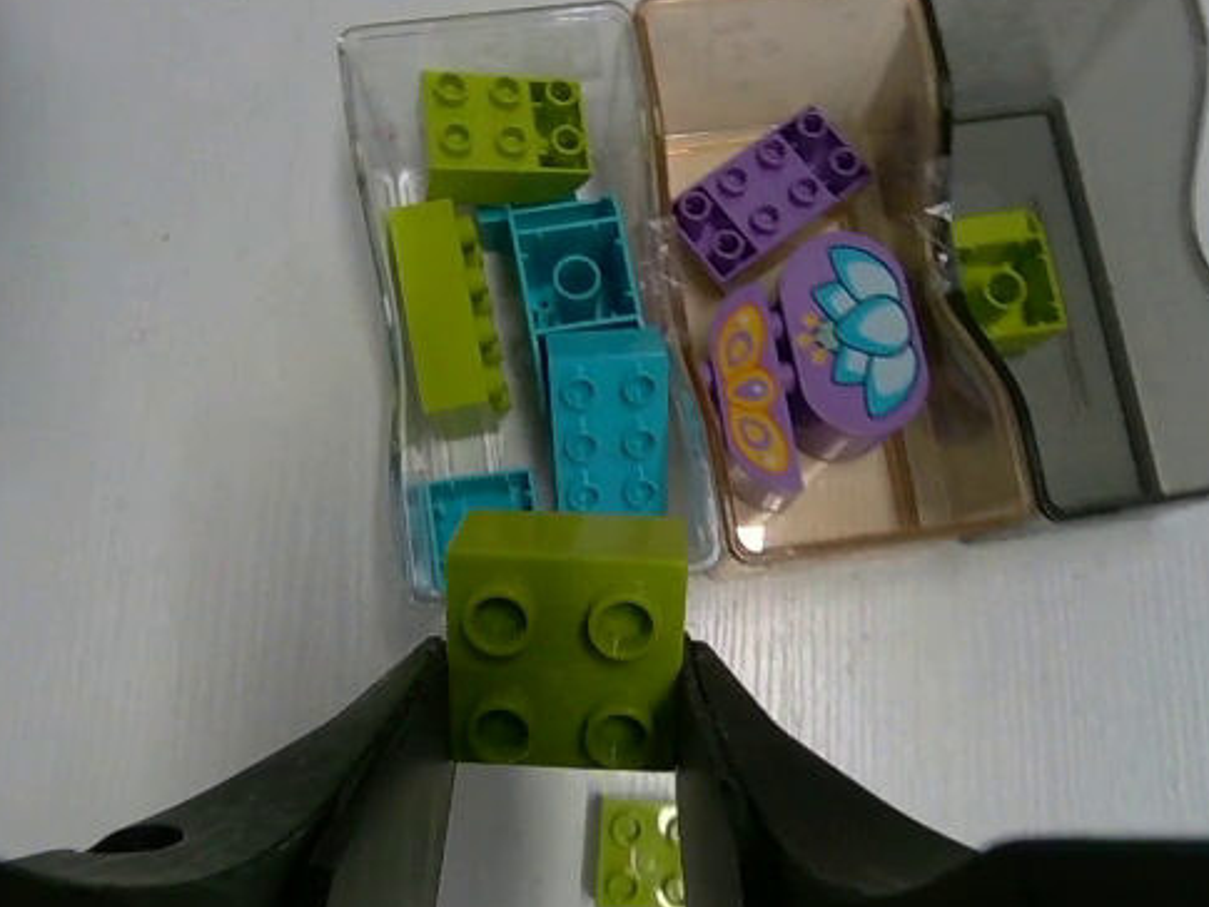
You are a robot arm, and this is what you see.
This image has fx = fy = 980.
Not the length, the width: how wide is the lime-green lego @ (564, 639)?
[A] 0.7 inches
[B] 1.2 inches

B

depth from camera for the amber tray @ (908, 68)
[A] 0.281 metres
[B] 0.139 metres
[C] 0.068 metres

A

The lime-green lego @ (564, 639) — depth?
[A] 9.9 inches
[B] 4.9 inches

B

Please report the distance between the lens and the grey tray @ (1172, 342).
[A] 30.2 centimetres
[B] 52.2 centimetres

A

